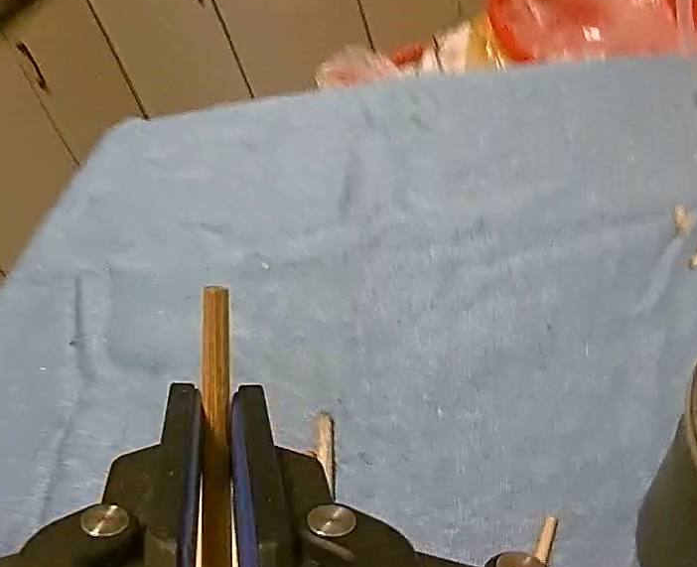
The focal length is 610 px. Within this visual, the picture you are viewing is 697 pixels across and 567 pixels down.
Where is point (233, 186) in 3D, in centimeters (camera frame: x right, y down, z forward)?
(-9.1, -7.7, 47.7)

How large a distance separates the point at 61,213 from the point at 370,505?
0.399 meters

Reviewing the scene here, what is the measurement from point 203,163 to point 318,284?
198mm

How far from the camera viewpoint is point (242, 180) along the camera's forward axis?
0.479 meters

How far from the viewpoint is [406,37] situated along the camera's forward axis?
4.775ft

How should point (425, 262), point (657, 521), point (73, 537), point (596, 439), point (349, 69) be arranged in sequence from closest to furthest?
point (73, 537) < point (657, 521) < point (596, 439) < point (425, 262) < point (349, 69)

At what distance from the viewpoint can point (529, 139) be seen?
0.436 m

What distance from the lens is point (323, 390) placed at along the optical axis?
32.6 cm

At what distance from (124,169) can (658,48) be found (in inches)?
23.70

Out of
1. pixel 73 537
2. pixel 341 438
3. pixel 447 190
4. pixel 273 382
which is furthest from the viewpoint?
pixel 447 190

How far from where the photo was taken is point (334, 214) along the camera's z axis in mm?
425

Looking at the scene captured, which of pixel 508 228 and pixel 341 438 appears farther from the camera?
pixel 508 228

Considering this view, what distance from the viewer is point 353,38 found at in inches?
58.14

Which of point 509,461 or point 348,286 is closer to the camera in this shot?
point 509,461

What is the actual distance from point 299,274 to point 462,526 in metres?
0.196

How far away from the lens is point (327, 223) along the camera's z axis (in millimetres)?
421

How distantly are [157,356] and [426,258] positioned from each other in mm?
177

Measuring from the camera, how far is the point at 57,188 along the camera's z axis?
1.347 m

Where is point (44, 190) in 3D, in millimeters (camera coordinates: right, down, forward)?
(-713, -219, 1303)

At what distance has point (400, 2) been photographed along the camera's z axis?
138.4cm

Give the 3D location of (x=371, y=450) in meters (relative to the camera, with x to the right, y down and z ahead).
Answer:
(0.014, 0.082, 0.294)

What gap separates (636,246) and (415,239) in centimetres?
14.3

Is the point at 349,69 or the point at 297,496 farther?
the point at 349,69
